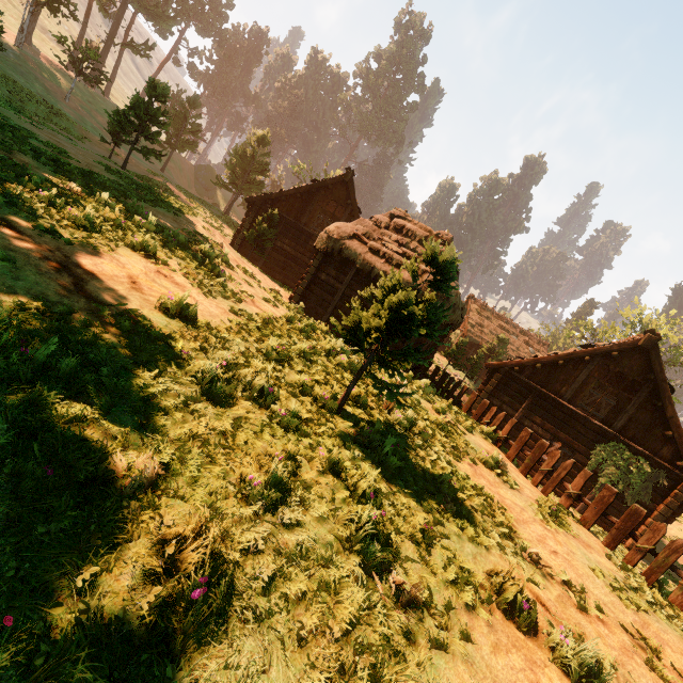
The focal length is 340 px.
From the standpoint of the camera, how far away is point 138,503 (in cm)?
265

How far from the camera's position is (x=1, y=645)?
1.64 metres

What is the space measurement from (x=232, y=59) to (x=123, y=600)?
80.3m

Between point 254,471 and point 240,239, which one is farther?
point 240,239

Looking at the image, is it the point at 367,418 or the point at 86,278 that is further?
the point at 367,418

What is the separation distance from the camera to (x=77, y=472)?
2629 millimetres

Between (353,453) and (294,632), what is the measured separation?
2900mm

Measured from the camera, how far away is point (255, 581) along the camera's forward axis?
8.69 feet

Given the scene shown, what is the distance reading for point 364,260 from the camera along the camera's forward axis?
1438cm

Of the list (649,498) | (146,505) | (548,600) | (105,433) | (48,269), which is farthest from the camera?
(649,498)

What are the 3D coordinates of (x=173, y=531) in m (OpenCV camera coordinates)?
(-1.25, 1.42, 2.54)

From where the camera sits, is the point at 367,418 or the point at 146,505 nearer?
the point at 146,505

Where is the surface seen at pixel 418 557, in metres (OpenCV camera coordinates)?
(0.90, 2.52, 3.99)

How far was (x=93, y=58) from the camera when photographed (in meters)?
30.8

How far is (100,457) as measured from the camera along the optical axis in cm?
286

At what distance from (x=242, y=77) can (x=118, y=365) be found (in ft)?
284

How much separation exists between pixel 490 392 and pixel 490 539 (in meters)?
12.6

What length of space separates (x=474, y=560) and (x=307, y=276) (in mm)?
13231

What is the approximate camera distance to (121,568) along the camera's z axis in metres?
2.26

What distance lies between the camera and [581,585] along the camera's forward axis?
5461mm

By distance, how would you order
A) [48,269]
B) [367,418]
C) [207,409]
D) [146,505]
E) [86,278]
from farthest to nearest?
[367,418] → [86,278] → [48,269] → [207,409] → [146,505]

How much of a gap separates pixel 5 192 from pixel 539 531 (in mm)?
12340

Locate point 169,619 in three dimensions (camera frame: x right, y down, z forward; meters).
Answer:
(-1.09, 1.75, 2.15)
